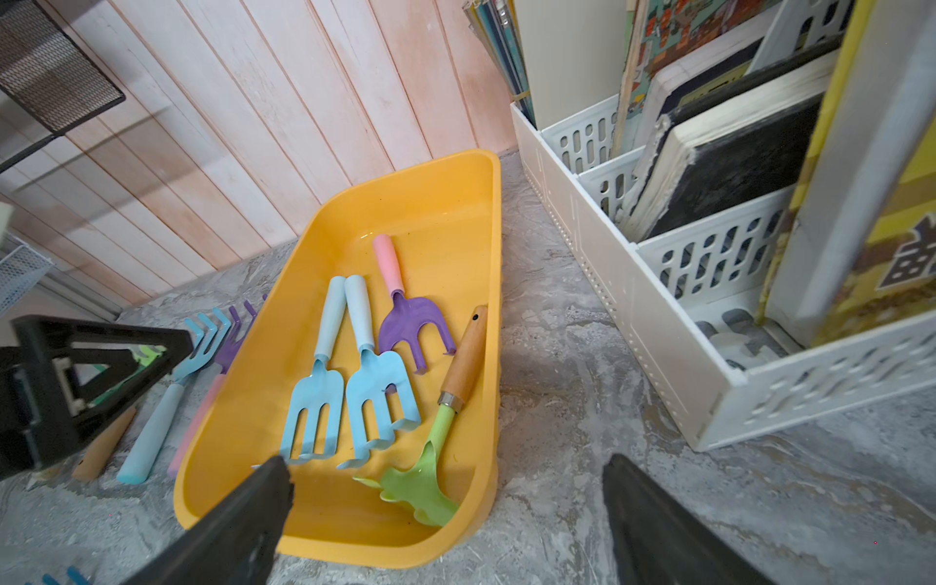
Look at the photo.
Query: How far left or right of the fingertips is the green rake at pixel (420, 485)? Round it.
Result: left: 2 cm
Query: How far forward of the tool tip is the green rake at pixel (420, 485), along the tool axis? Round it.
Result: 9 cm
Query: To point my fingers straight at the green rake at pixel (420, 485), up or down in my image?
Result: down
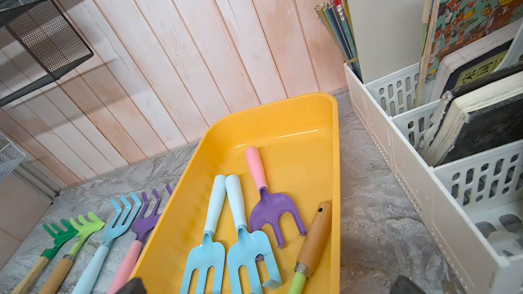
Query: How far left or right of the fingertips is the taller white file rack at pixel (433, 198)? Round it.
Result: right: 15 cm
Query: How far forward of the tool tip is the taller white file rack at pixel (433, 198), along the tool axis? Round it.
Result: 13 cm
